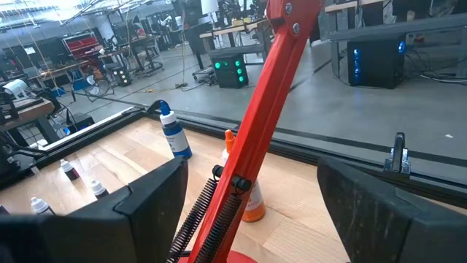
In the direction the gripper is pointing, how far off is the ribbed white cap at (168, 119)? 30.7 cm
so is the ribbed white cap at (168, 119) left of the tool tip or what yes
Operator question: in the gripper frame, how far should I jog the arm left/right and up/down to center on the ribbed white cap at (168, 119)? left 12.7 cm and down 7.3 cm
